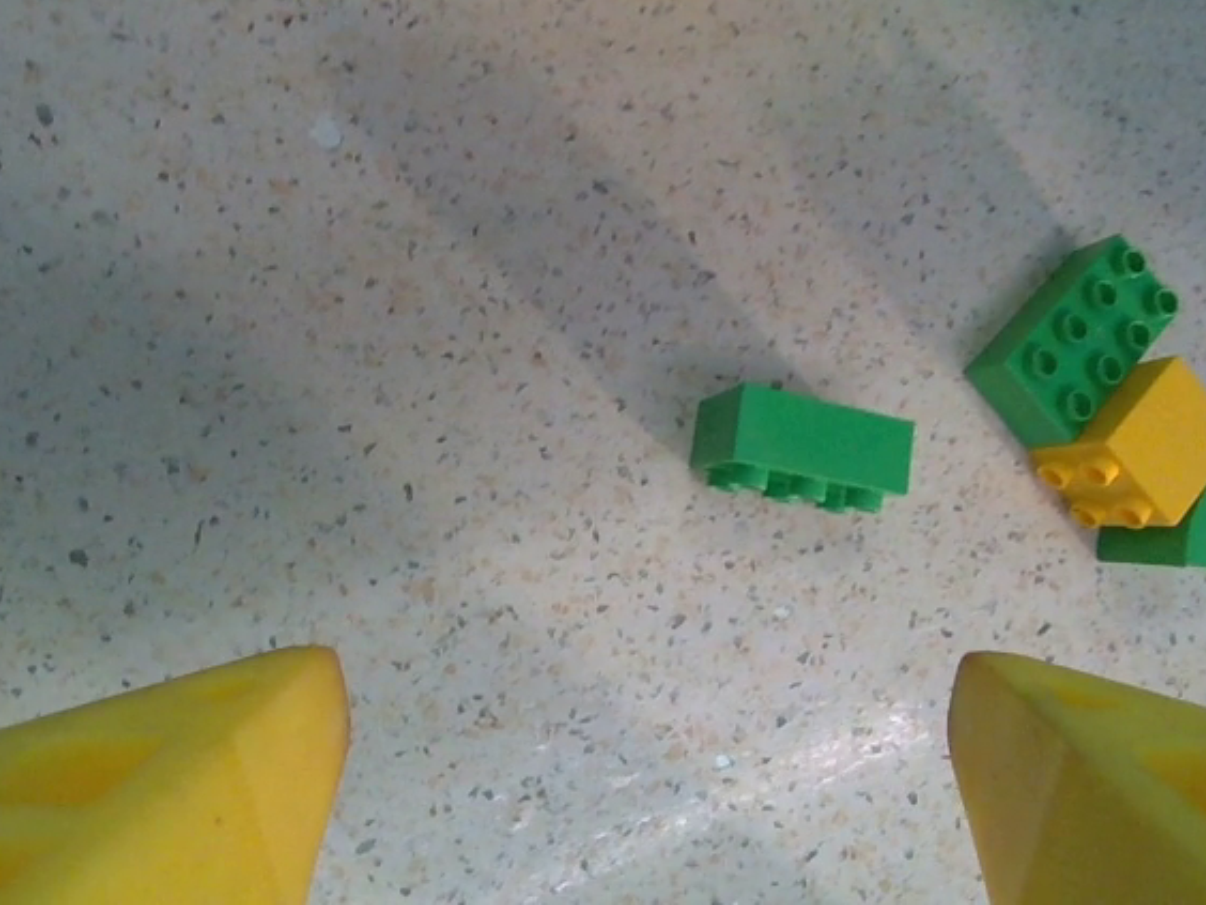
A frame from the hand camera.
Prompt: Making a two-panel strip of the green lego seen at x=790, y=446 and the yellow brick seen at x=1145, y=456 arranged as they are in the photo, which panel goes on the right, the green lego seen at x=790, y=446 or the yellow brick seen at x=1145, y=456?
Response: The yellow brick

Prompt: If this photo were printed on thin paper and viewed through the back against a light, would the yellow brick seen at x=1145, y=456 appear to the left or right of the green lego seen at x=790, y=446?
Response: Left

